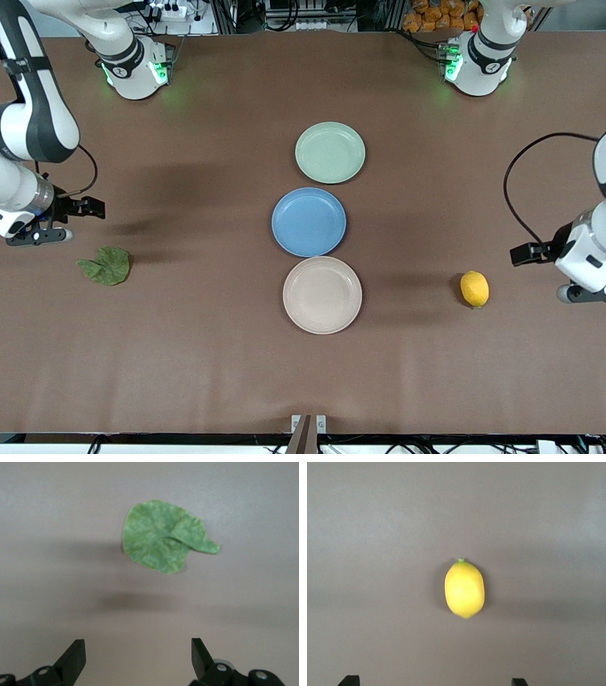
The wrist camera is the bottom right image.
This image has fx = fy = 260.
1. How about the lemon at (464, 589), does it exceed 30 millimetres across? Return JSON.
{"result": true}
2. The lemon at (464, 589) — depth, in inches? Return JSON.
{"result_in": 15.0}
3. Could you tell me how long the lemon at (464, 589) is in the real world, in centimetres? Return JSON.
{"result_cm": 9.1}
